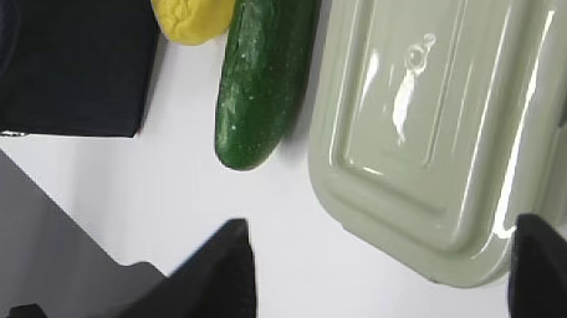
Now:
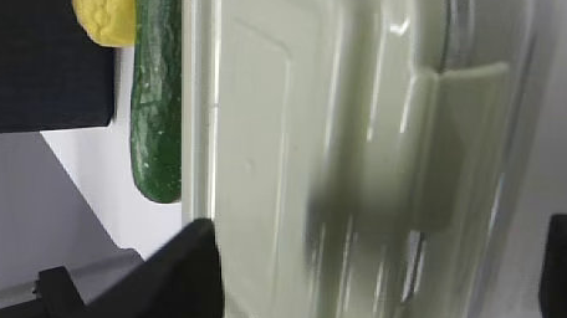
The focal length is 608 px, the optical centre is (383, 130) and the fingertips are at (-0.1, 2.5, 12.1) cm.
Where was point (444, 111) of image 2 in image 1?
out of view
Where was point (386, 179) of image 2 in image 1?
[563, 29]
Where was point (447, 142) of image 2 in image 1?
out of view
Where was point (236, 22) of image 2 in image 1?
out of view
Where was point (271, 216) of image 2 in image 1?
[436, 93]
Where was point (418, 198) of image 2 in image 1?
out of view
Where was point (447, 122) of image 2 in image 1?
out of view
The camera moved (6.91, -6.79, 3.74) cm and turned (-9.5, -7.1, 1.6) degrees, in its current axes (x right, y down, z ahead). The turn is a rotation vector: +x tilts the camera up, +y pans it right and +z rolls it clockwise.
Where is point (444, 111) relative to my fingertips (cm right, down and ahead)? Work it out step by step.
In image 1: out of view, so can't triangulate
Depth by eye ≈ 11.5 cm
Right of the camera = (x − centre x) × depth / focal length = (444 − 383) × 11.5 / 608 = 1.2 cm
Down from the camera = (y − centre y) × depth / focal length = (111 − 130) × 11.5 / 608 = -0.4 cm
Offset = (right, down, depth) − fingertips = (1.2, -0.4, 11.5) − (-0.1, 2.5, 12.1) = (1.3, -2.9, -0.6) cm
Would the fingertips close on that exact spot? no
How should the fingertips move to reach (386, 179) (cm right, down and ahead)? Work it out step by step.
In image 1: (563, 29)
Lens distortion: small
Corrected for the turn = (563, 29) rotated by (9.5, 7.1, -1.6) degrees = (654, -93)
Parallax in y = -93 − 179 = -272 px
Pixels from centre = -93 − 130 = -223 px
Depth = (focal length × move down − pixels from centre × move ahead) / parallax = (608 × (-6.79) − (-223) × 3.74) / (-272) = (-4128.32 − (-834.02)) / (-272) = -3294.3 / (-272) = 12.1 cm
Right of the camera = (x − centre x) × depth / focal length = (386 − 383) × 12.1 / 608 = 0.1 cm
Down from the camera = (y − centre y) × depth / focal length = (179 − 130) × 12.1 / 608 = 1.0 cm
Offset = (right, down, depth) − fingertips = (0.1, 1.0, 12.1) − (-0.1, 2.5, 12.1) = (0.2, -1.5, 0.0) cm
Would the fingertips close on that exact spot? maybe
